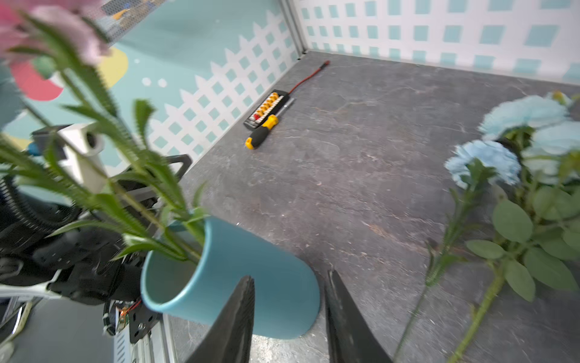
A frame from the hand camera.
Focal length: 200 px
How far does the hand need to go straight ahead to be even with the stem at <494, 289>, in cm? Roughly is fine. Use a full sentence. Counting only the direction the gripper points, the stem at <494, 289> is ahead of the jaw tips by 8 centimeters.
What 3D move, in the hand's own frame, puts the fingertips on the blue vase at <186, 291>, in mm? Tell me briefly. It's 67 millimeters left, 37 millimeters down and 26 millimeters forward.
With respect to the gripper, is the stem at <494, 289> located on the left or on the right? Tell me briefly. Measured against the claw, the stem at <494, 289> lies right.
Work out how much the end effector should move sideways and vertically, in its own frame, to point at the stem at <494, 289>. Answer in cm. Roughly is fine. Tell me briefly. Move the gripper 22 centimeters right and 11 centimeters down.
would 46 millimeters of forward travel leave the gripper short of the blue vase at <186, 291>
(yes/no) no
